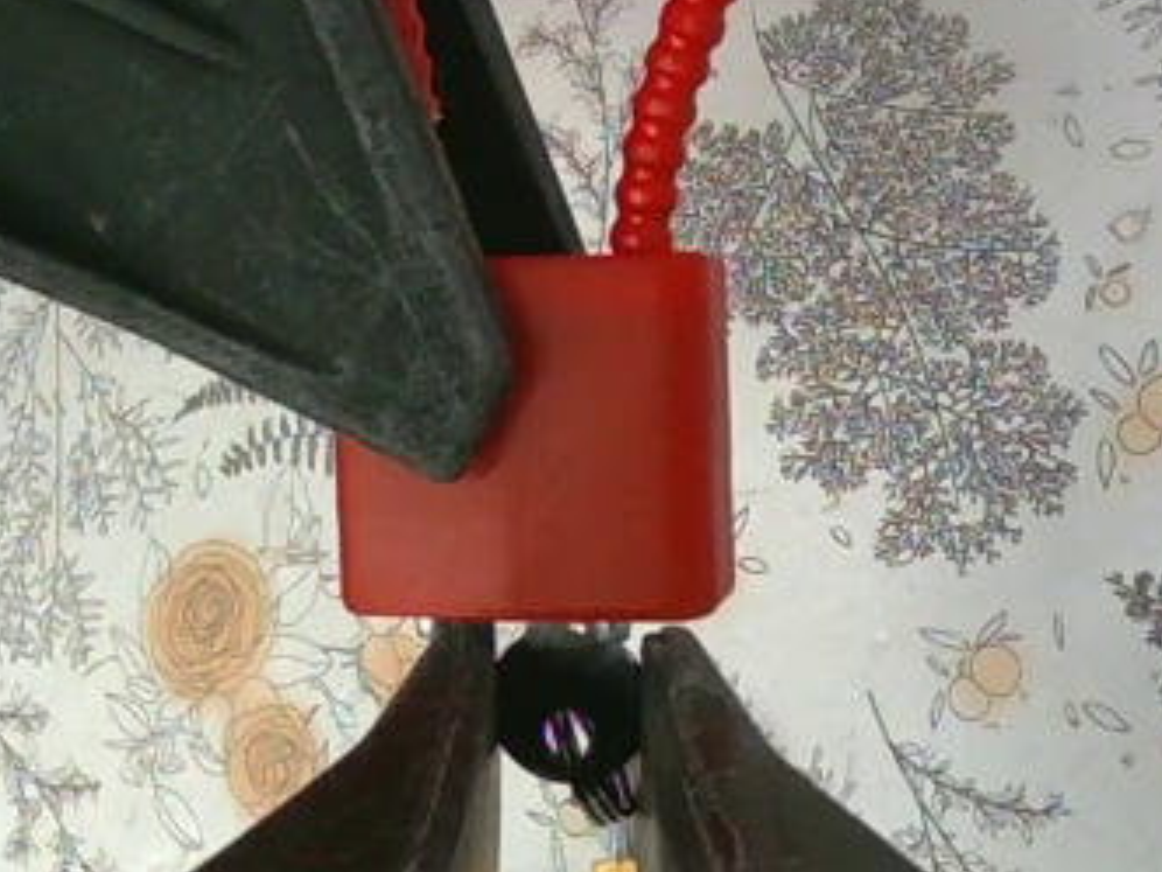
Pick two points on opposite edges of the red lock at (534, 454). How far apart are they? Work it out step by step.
Physical size ≈ 3.0 cm
Edge pixels: (530, 257), (539, 617)
Size in pixels = √((539 − 530)² + (617 − 257)²) = 360 px
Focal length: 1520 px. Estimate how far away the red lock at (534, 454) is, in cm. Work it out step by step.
Depth = focal length × physical size ÷ size in pixels = 1520 × 3.0 ÷ 360 = 12.7 cm
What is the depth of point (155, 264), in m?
0.126
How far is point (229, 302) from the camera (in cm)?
12.5
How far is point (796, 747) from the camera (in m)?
0.306
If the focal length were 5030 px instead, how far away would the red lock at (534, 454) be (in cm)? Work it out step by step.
Depth = focal length × physical size ÷ size in pixels = 5030 × 3.0 ÷ 360 = 41.9 cm
